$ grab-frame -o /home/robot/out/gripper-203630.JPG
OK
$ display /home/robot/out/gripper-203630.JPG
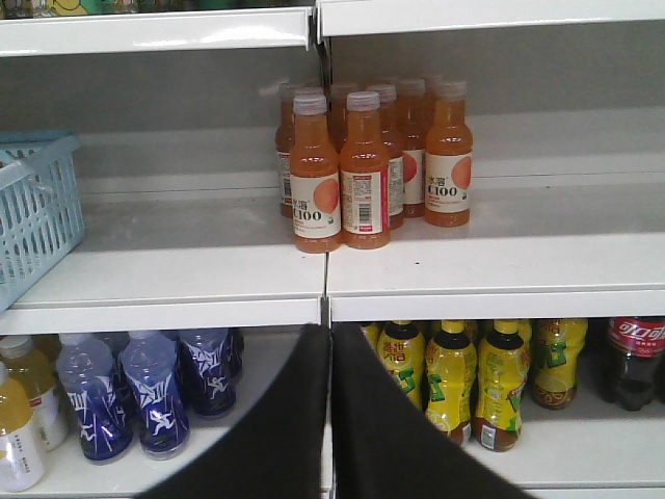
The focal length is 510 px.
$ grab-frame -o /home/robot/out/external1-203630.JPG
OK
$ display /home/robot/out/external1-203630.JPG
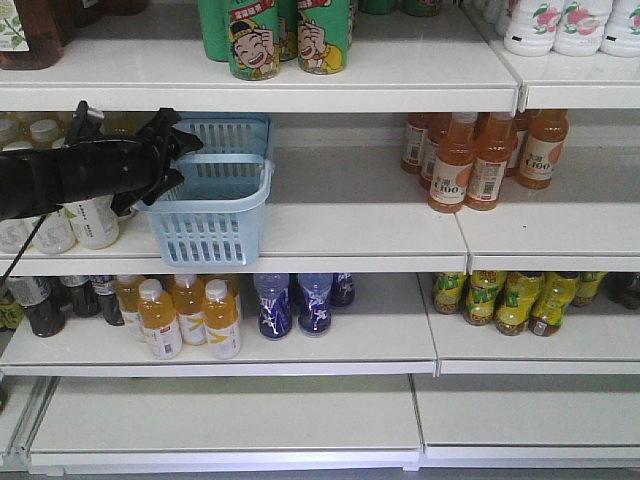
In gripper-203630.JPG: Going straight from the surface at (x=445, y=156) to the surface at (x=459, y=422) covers 37.1 cm.
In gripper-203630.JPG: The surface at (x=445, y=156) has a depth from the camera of 70.6 cm.
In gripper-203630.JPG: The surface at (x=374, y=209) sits 66.9 cm from the camera.
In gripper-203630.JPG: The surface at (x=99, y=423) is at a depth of 73.8 cm.
